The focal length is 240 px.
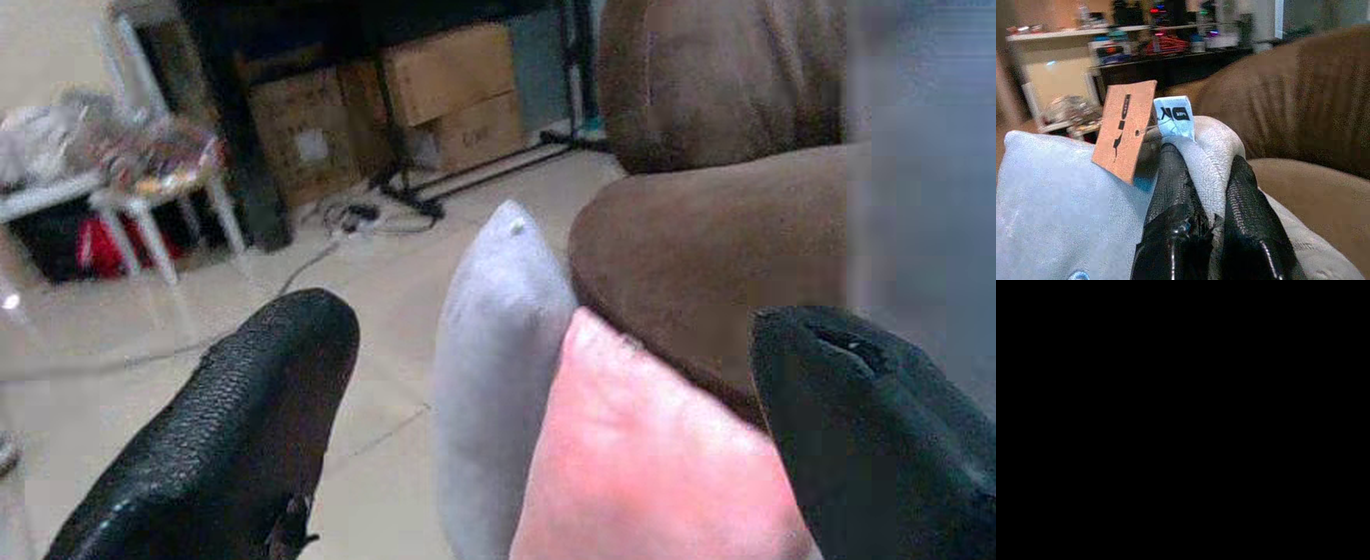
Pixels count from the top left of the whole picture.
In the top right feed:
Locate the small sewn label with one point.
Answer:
[1174, 113]

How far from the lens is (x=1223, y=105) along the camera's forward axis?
0.679 m

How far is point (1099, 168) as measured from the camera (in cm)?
12.1

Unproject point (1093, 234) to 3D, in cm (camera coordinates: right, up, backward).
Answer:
(-4.2, -4.6, -11.3)

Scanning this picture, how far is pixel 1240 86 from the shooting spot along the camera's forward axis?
680 millimetres

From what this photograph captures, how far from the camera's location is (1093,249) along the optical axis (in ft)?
0.363

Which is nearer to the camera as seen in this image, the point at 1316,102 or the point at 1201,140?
the point at 1201,140

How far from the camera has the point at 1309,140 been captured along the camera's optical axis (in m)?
0.619

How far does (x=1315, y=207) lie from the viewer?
0.438m

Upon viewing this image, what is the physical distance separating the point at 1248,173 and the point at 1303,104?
2.076 ft

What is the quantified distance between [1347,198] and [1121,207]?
0.507 meters

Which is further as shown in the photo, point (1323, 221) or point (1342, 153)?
point (1342, 153)

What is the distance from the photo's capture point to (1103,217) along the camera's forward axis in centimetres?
11.1

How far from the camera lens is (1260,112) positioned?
2.197 ft

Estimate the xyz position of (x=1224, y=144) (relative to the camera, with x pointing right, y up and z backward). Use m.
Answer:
(0.014, -0.002, -0.079)

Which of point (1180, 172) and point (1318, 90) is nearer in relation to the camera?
point (1180, 172)

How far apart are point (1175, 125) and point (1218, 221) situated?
44mm
